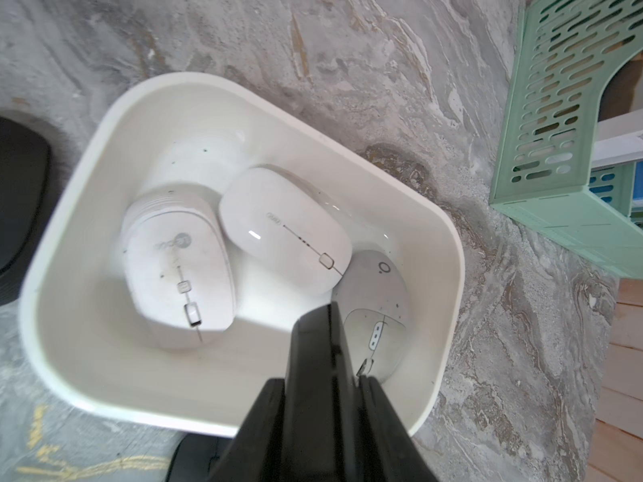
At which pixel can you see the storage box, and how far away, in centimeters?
(242, 94), 15.4 centimeters

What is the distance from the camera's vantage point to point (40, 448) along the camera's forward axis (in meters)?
0.17

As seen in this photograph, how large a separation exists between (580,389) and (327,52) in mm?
546

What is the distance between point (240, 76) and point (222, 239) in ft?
0.41

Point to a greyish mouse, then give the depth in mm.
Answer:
(374, 309), 216 mm

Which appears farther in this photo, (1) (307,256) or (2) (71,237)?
(1) (307,256)

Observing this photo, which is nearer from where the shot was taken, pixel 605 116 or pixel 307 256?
pixel 307 256

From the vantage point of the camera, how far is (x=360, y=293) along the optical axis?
8.65 inches

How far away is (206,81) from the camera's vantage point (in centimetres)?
14.5

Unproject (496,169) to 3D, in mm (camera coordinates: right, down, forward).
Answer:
(213, -82, 327)

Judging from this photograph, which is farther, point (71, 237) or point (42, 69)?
point (42, 69)

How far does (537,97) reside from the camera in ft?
1.02

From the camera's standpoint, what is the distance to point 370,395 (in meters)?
0.09

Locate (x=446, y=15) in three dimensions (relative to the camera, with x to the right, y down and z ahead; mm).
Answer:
(141, -238, 301)

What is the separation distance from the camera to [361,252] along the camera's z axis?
244mm

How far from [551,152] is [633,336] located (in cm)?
41.1

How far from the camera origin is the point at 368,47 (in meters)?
0.26

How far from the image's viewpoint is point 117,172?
146 mm

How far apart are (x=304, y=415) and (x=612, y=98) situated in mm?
374
